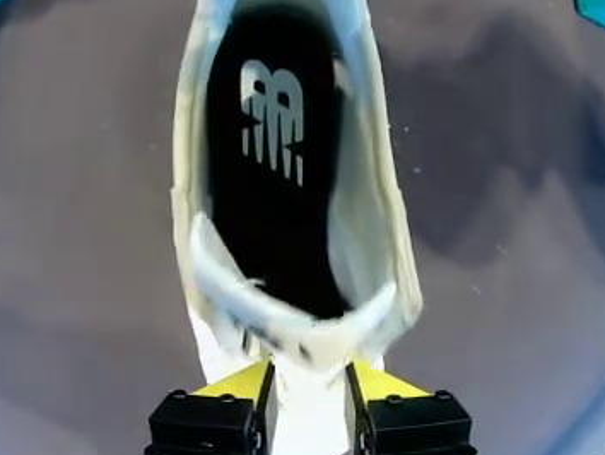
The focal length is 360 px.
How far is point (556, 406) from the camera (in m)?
0.304
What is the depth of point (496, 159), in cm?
21.5
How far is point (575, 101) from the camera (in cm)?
21.0
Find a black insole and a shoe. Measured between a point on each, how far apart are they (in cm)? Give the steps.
Black insole: at (272, 98), depth ≈ 15.4 cm
Shoe: at (298, 72), depth ≈ 15.0 cm
Difference across the image ≈ 1.6 cm
Depth difference = 15.4 − 15.0 = 0.4 cm
Straight-line distance = √(difference across the image² + depth difference²) = √(1.6² + 0.4²) = 1.6 cm
